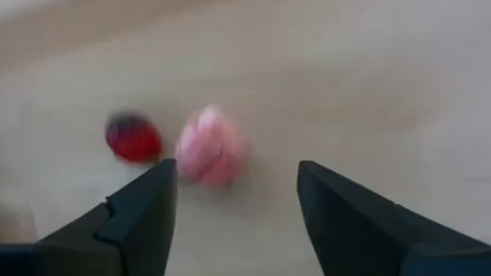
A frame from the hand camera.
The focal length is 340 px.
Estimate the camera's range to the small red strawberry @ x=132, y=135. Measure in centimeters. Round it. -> 14 centimeters.
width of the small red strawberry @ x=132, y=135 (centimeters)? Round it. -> 2 centimeters.
